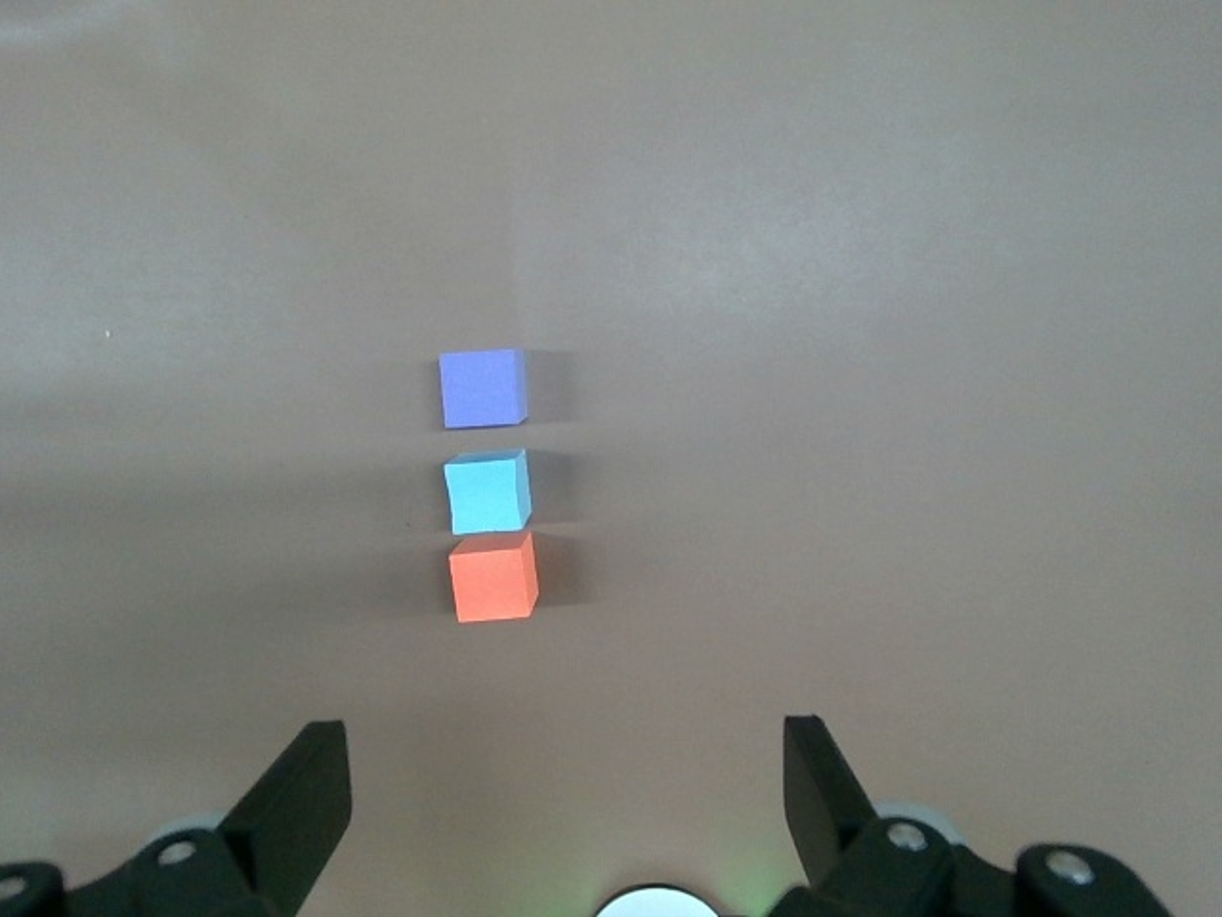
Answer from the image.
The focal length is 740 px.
estimated width of the blue block @ (482, 381): 2.7 inches.
range to the orange block @ (493, 574): 24.6 inches.
lens-to-blue block @ (482, 381) distance: 23.6 inches.
